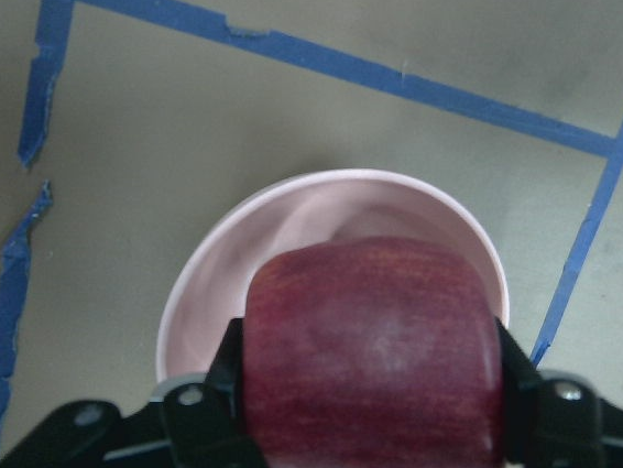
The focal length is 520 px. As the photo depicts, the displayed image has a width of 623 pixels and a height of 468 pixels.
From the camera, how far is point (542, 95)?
0.22 meters

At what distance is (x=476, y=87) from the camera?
213 millimetres

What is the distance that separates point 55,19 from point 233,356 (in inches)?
5.07

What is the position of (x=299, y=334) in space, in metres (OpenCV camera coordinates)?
(-0.003, 0.023, 0.122)

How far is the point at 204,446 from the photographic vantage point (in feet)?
0.29

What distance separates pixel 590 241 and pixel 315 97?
0.16 meters

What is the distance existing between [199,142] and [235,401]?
107 mm

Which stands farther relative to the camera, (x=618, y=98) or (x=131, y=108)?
(x=618, y=98)

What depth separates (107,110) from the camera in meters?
0.18

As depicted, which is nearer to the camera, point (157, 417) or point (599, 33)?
point (157, 417)

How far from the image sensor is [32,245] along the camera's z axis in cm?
19.2

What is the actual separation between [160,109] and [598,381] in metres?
0.26

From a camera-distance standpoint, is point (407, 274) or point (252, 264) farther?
point (252, 264)

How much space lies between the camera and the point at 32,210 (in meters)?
0.19

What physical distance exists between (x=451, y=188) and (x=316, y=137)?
6.6 centimetres

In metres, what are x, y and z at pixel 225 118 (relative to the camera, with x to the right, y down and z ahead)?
(-0.033, -0.044, 0.194)

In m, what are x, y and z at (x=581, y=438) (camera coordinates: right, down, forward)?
(0.046, 0.035, 0.088)

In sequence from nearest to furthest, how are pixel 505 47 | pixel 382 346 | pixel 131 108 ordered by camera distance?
1. pixel 382 346
2. pixel 131 108
3. pixel 505 47

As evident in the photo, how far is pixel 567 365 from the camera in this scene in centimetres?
26.9

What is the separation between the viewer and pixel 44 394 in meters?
0.21

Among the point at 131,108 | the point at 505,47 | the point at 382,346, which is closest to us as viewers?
the point at 382,346

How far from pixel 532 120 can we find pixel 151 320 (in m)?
0.18

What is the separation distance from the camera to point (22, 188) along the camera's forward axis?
0.19 meters
